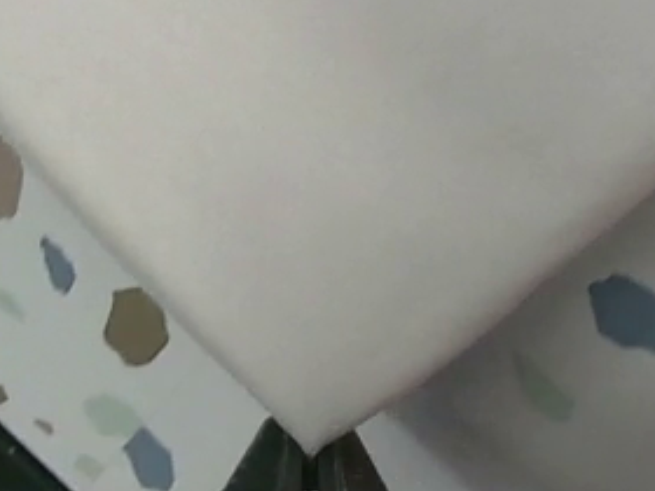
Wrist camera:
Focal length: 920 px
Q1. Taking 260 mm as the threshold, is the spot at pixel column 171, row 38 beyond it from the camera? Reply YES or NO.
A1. NO

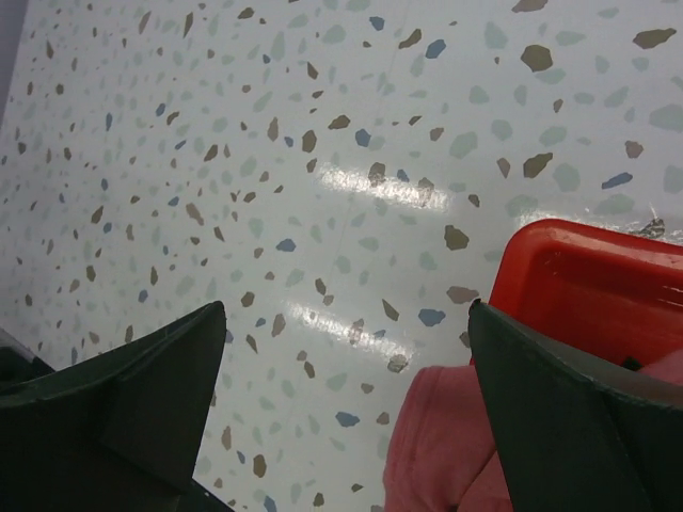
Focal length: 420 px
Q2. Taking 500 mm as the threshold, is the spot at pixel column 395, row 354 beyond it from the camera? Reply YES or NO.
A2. NO

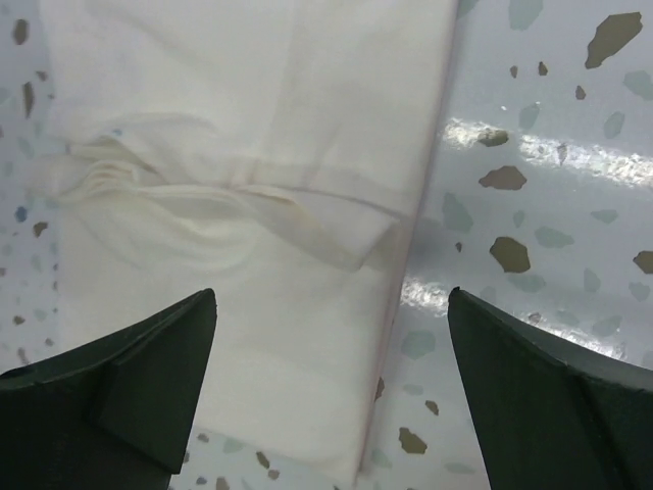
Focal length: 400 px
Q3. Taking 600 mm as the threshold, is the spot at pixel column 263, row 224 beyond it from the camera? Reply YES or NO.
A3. NO

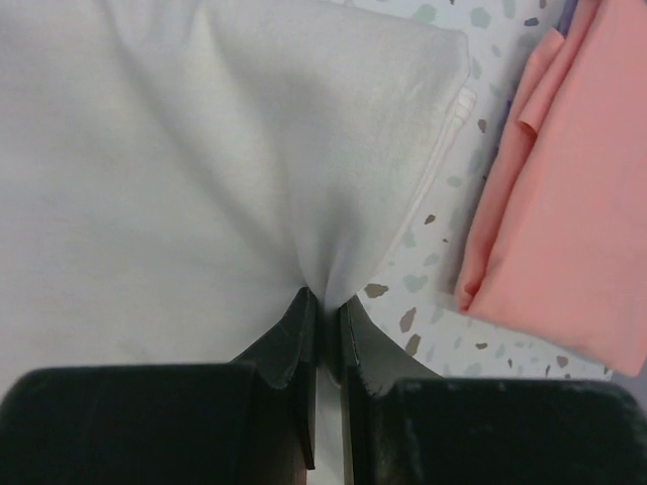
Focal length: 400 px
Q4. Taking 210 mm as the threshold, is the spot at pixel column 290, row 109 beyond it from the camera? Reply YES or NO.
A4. NO

